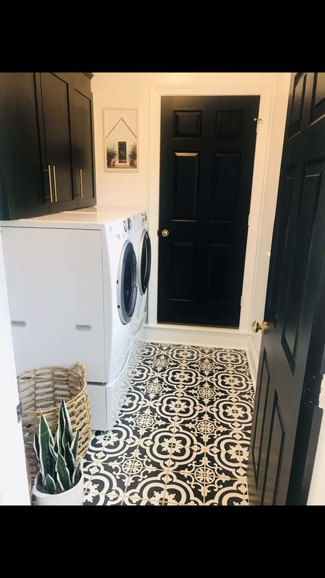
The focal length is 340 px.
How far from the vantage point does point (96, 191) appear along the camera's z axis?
2949 millimetres

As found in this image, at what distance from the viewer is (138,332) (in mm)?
2656

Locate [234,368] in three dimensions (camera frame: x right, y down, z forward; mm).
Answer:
(591, 656, 2785)

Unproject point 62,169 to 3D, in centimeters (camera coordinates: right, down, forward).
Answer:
(-61, -73, 205)

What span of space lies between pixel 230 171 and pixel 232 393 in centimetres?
178

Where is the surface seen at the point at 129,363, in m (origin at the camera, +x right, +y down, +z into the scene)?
(-0.23, 0.52, 2.35)

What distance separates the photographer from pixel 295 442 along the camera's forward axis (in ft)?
2.69

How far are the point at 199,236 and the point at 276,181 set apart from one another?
32.0 inches

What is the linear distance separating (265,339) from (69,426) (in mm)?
876

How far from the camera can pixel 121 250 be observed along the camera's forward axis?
1893 mm

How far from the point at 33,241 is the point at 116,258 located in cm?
42

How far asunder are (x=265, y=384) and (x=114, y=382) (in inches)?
36.5

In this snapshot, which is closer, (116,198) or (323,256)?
(323,256)

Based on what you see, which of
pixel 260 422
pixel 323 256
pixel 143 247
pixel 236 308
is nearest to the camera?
pixel 323 256

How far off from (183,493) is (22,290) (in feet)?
4.21

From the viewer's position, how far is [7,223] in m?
1.68

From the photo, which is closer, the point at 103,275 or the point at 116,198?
the point at 103,275

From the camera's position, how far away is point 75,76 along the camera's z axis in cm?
217

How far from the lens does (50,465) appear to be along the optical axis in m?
1.35

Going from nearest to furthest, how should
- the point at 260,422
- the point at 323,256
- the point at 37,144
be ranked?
the point at 323,256
the point at 260,422
the point at 37,144

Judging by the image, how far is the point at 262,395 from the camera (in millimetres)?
1395

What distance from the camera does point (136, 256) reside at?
91.4 inches

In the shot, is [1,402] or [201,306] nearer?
[1,402]
